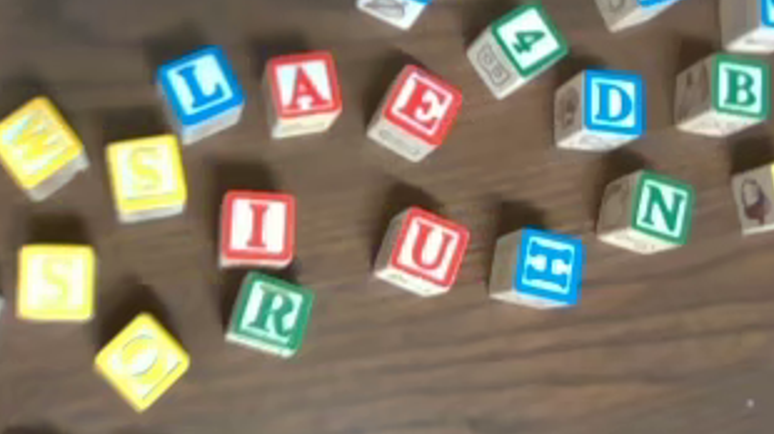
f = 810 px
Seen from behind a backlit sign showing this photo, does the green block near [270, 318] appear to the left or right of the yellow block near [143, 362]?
left

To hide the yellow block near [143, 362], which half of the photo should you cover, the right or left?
left

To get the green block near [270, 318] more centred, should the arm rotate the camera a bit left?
yes

